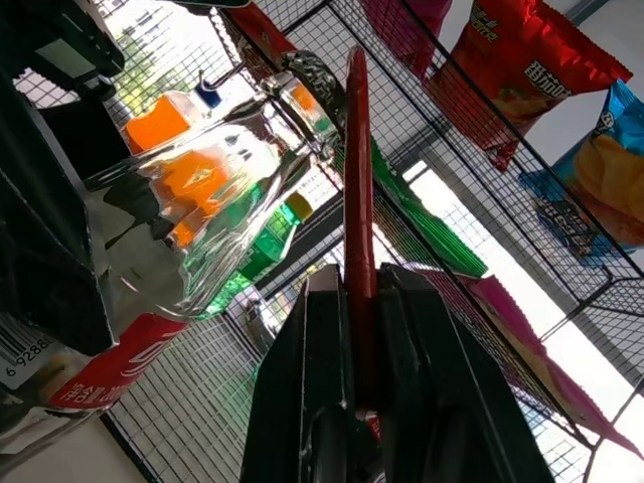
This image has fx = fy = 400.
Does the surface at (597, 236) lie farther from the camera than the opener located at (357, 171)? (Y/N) Y
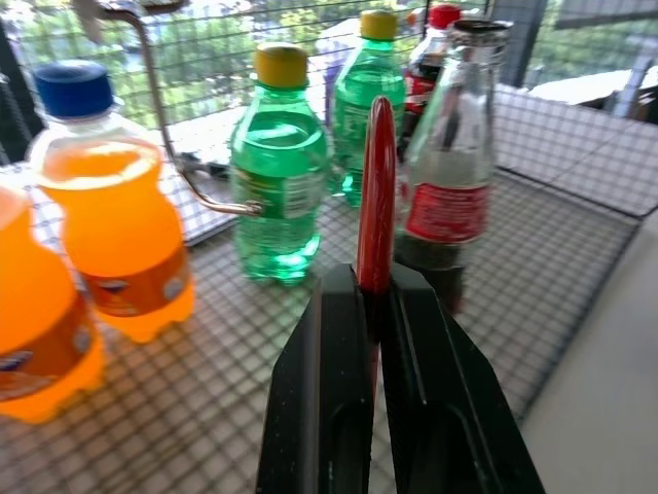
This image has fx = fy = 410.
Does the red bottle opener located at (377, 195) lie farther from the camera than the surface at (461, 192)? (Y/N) N
